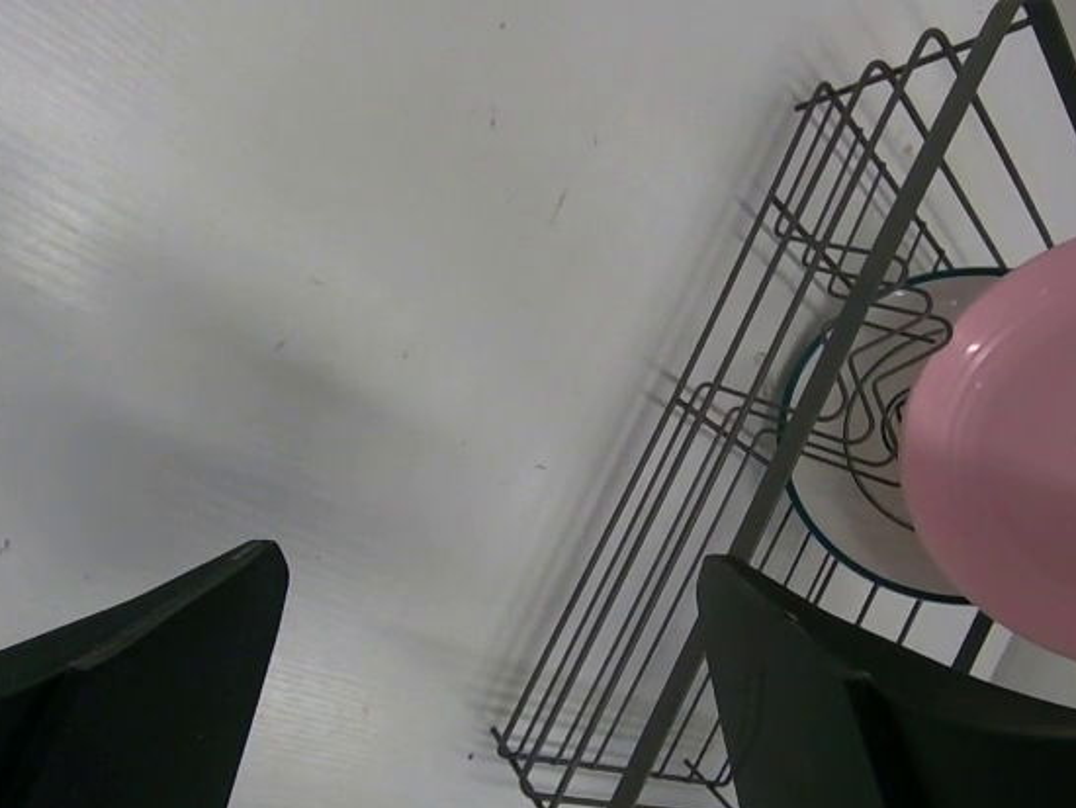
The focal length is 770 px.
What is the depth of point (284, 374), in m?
0.28
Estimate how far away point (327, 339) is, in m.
0.28
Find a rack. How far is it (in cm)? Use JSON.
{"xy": [611, 742], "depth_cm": 44.8}
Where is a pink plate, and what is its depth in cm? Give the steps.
Pixel: (1024, 415)
Edges: (1022, 267), (1022, 634)
Size in the image = 634 − 267 = 367 px
Physical size ≈ 17.7 cm
Distance from the camera = focal length × physical size ÷ size in the image = 770 × 17.7 ÷ 367 = 37.1 cm
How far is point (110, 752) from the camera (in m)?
0.09
